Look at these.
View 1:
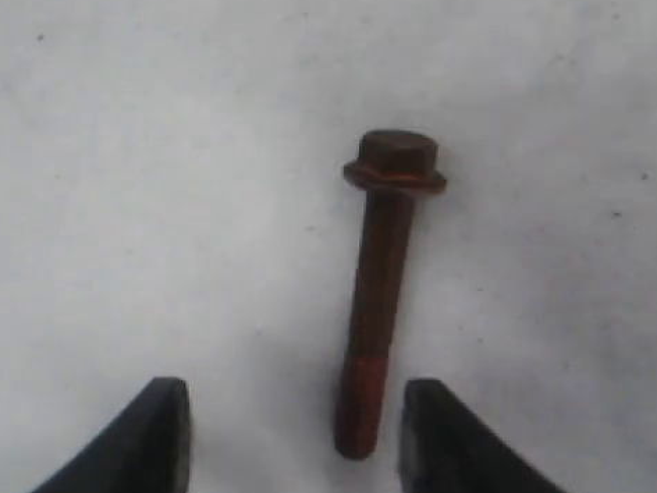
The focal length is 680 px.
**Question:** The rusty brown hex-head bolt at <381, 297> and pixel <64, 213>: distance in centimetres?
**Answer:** 7.1 centimeters.

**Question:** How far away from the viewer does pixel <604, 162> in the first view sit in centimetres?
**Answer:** 14.3 centimeters.

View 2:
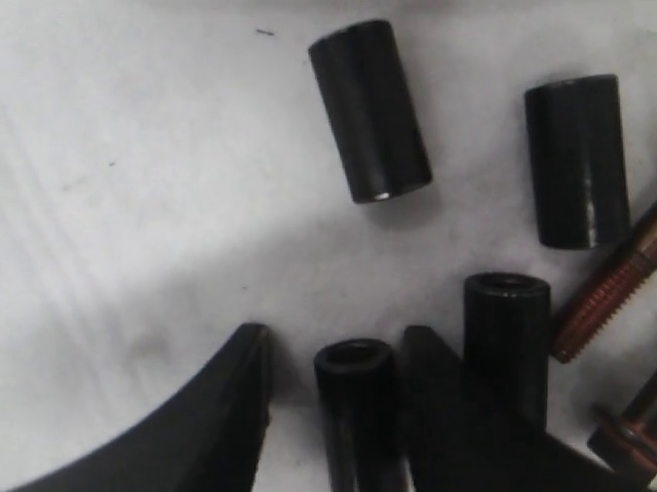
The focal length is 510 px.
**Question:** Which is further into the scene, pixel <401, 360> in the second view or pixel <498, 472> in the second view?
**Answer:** Pixel <401, 360> in the second view.

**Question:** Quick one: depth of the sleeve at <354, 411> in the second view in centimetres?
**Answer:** 10.0 centimeters.

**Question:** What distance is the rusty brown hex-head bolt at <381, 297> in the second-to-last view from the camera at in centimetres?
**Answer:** 14.4 centimeters.

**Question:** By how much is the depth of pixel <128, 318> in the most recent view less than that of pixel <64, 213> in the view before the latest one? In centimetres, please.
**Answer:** 3.4 centimeters.

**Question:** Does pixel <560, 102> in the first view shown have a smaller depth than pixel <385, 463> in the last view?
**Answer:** No.

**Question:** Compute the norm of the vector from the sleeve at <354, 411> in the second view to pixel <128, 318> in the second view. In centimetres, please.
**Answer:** 5.3 centimeters.

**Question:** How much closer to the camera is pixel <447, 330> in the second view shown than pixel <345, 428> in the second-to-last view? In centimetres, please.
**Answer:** 4.4 centimeters.

